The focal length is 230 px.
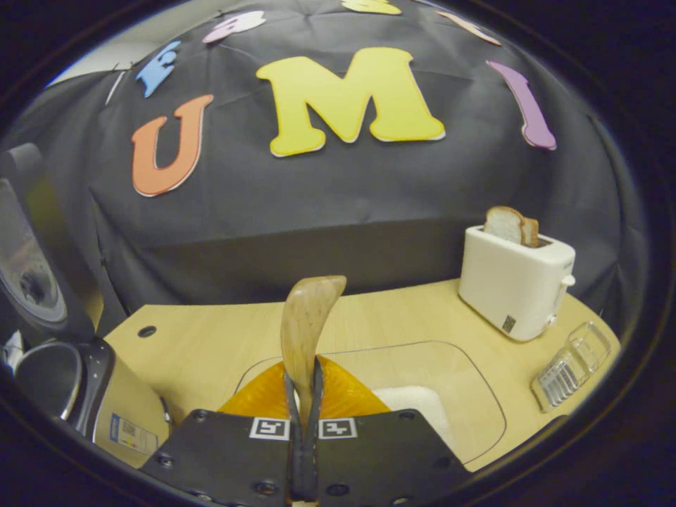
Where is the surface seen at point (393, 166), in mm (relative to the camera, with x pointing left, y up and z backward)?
(-118, 199, -431)

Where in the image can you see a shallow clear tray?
(487, 401)

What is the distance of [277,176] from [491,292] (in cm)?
48.9

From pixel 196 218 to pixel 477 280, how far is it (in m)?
0.656

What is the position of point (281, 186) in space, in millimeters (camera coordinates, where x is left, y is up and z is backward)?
(116, 167, -469)

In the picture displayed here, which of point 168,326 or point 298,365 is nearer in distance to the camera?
point 298,365

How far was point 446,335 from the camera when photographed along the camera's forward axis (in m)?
0.326

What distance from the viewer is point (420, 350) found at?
30.3 cm

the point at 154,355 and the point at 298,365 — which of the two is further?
the point at 154,355

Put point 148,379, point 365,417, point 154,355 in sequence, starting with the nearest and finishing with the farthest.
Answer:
point 365,417 → point 148,379 → point 154,355

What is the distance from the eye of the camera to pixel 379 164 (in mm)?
434

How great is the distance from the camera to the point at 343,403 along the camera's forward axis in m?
0.081

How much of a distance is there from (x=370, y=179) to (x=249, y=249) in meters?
0.325

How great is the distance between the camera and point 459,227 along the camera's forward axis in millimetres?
457

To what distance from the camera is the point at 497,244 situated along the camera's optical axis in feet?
1.060

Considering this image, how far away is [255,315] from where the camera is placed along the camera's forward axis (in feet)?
1.460

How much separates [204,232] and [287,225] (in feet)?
0.750

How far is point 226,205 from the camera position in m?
0.491

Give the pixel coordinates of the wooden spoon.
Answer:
[308, 324]
